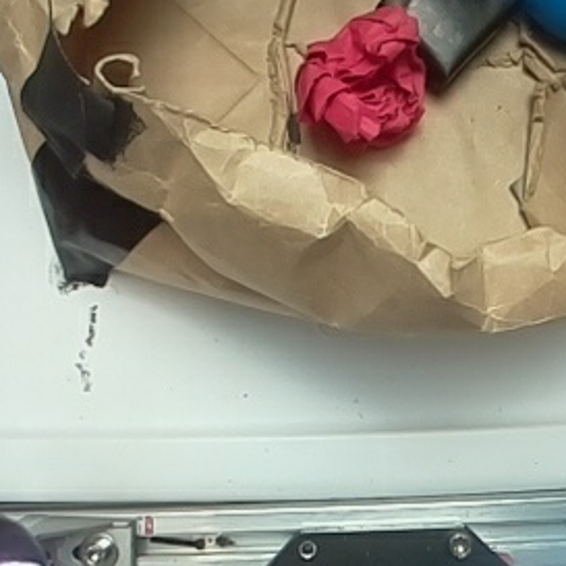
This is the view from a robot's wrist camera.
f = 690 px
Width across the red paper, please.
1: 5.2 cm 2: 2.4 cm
1
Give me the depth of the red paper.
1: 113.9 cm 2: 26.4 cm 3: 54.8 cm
2
